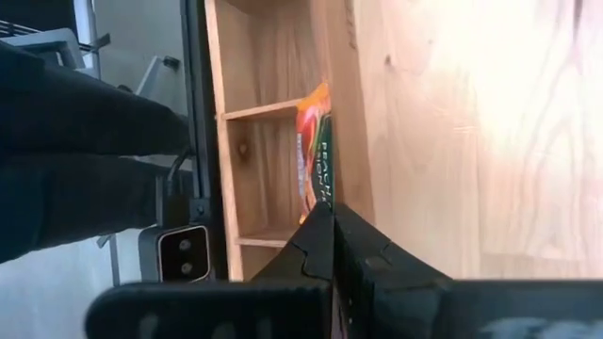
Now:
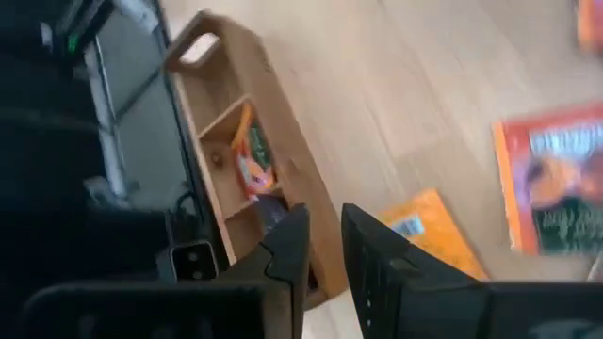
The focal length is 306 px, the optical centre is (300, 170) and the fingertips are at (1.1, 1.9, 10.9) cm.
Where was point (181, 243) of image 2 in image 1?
[173, 228]
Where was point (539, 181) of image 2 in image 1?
out of view
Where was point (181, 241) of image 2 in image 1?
[173, 225]
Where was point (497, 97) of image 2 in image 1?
out of view
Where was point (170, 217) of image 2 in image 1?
[162, 186]
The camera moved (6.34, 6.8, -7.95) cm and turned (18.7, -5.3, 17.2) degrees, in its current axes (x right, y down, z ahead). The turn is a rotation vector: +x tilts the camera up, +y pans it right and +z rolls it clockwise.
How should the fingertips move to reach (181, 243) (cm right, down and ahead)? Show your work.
Same point in image 1: (173, 228)
Lens distortion: small
With the camera's turn undone = (173, 228) rotated by (-18.7, 5.3, -17.2) degrees = (230, 374)
Parallax in y = 374 - 243 = 131 px
Pixels from centre = 374 - 170 = 204 px
Depth = (focal length * move down - pixels from centre * move ahead) / parallax = (306 * 6.8 - 204 * (-7.95)) / 131 = (2080.8 - (-1621.8)) / 131 = 3702.6 / 131 = 28.3 cm
Right of the camera = (x - centre x) * depth / focal length = (181 - 300) * 28.3 / 306 = -11.0 cm
Down from the camera = (y - centre y) * depth / focal length = (243 - 170) * 28.3 / 306 = 6.8 cm
From the fingertips = (right, down, depth) - fingertips = (-11.0, 6.8, 28.3) - (1.1, 1.9, 10.9) = (-12.1, 4.9, 17.4) cm
Between the fingers? no
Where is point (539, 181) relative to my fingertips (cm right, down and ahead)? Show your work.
Same point in image 1: out of view, so can't triangulate
Depth ≈ 16.7 cm
Right of the camera ≈ 13.2 cm
Down from the camera ≈ 0.6 cm
From the fingertips = (right, down, depth) - fingertips = (13.2, 0.6, 16.7) - (1.1, 1.9, 10.9) = (12.1, -1.3, 5.8) cm
Between the fingers? no
